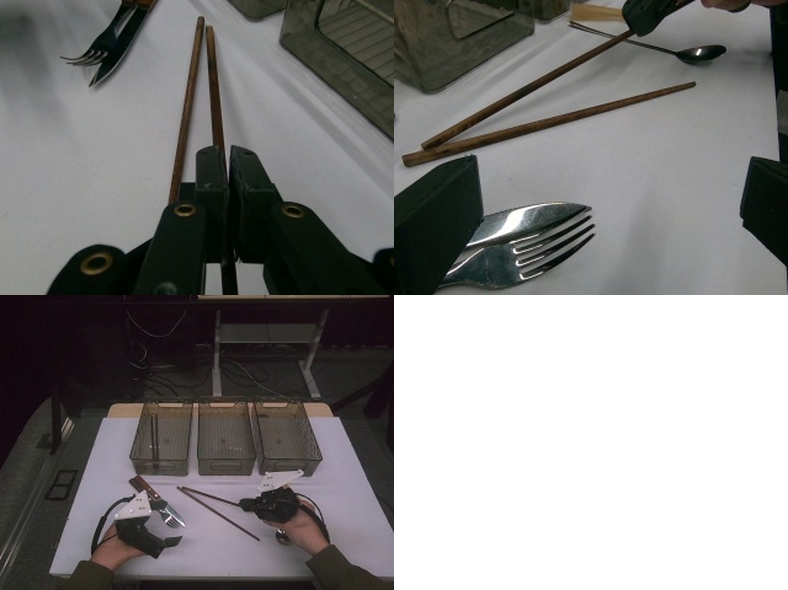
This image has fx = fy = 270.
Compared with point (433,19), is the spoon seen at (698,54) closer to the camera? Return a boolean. False
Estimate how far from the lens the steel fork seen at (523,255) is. The depth is 13.5 cm.
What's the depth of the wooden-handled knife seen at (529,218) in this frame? Close to 14.8 cm.
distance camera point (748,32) It's about 37.7 cm away.
